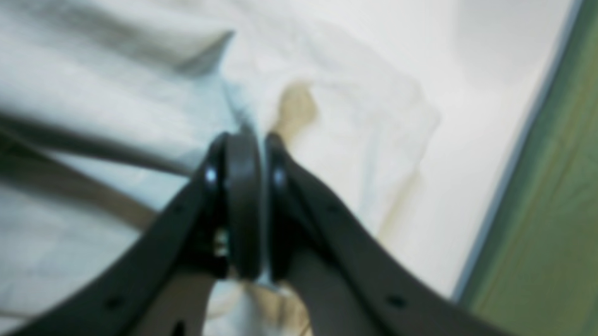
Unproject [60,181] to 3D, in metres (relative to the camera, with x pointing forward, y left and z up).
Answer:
(0.147, 0.110, -0.006)

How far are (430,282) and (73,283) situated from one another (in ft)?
0.697

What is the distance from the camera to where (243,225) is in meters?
0.084

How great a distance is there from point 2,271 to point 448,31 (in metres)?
0.269

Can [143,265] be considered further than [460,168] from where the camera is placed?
No

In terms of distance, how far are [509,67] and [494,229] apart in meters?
0.106

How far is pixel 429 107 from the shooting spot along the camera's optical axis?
0.718 feet

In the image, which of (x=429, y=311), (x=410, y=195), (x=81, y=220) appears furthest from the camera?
(x=410, y=195)

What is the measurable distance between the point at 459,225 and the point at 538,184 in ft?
0.220

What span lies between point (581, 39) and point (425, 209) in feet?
0.537

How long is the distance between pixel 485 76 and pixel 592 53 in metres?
0.094

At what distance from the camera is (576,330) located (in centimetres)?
29.3

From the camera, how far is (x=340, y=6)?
7.55 inches

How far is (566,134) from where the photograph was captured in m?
0.263

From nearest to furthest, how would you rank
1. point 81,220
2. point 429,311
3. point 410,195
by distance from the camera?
point 429,311 → point 81,220 → point 410,195

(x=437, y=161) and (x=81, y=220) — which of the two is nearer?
(x=81, y=220)

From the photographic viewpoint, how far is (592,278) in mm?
292

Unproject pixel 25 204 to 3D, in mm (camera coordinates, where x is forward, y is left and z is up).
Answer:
(142, 124, -16)

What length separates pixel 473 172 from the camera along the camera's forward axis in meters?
0.240

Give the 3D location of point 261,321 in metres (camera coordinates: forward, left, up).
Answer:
(0.189, 0.022, -0.086)

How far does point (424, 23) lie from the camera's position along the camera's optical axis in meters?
0.213

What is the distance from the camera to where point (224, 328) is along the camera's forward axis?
184 mm
